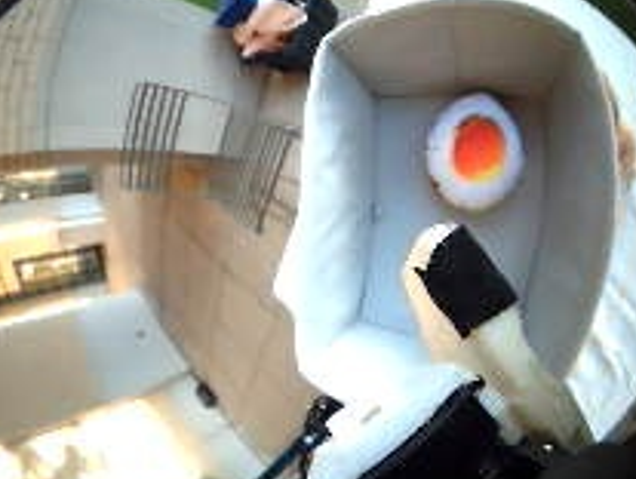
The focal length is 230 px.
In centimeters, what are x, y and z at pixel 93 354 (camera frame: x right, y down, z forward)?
(-317.3, 170.5, 215.1)

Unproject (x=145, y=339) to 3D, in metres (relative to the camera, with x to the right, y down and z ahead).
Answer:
(-2.558, 1.540, 2.746)

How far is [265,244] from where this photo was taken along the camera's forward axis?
4.995 feet

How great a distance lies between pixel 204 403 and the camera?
7.522 feet

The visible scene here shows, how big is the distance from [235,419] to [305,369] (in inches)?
118.98

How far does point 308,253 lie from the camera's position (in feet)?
0.708

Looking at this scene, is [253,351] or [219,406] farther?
[219,406]

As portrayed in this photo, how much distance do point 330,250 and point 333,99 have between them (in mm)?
147

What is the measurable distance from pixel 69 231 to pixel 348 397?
594.9cm

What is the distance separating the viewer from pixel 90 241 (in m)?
3.587

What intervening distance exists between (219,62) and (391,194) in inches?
49.60

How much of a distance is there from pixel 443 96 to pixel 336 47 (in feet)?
0.506

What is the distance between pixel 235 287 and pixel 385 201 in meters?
1.709

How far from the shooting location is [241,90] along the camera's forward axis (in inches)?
45.62

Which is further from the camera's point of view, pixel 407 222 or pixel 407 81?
pixel 407 222

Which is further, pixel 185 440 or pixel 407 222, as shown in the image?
pixel 185 440

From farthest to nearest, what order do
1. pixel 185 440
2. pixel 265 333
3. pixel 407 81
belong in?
pixel 185 440, pixel 265 333, pixel 407 81

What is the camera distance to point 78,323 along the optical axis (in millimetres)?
2344

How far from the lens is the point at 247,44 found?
928 mm

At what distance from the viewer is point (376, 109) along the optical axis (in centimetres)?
28.4

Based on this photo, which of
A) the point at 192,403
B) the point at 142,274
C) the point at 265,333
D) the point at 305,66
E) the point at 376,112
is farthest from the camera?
the point at 142,274

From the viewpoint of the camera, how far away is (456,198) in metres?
0.229

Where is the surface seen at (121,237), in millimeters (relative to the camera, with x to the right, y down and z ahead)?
(-3881, -45, 3624)
